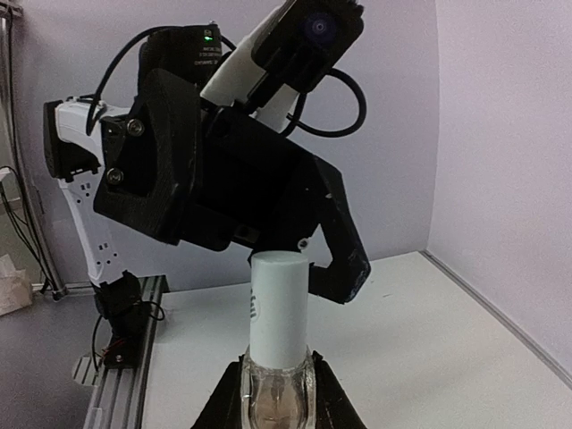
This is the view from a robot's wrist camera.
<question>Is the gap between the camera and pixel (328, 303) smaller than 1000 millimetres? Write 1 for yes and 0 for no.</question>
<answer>1</answer>
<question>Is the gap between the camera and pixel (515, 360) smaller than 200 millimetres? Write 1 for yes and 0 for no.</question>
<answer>0</answer>
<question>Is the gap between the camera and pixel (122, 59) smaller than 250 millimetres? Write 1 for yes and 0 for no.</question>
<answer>0</answer>
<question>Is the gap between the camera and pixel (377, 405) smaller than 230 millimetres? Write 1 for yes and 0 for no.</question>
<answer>0</answer>
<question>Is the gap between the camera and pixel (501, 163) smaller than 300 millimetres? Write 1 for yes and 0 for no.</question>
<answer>0</answer>
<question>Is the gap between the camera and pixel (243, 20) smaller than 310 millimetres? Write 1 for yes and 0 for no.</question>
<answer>0</answer>
